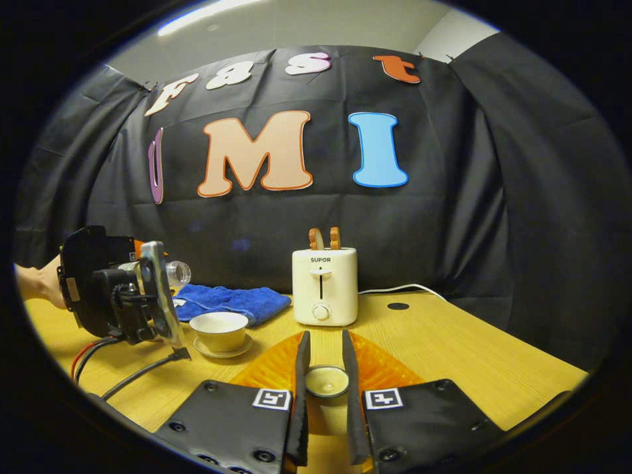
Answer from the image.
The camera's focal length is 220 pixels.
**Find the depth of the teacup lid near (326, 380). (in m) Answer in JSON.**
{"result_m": 0.095}

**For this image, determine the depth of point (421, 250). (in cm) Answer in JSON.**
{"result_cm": 56.7}

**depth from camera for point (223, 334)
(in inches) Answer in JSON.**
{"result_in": 9.1}

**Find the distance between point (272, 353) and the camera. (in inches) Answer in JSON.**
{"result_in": 4.1}

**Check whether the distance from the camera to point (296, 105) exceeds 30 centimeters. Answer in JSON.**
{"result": true}

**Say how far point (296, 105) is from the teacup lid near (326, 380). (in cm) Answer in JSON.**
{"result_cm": 79.2}

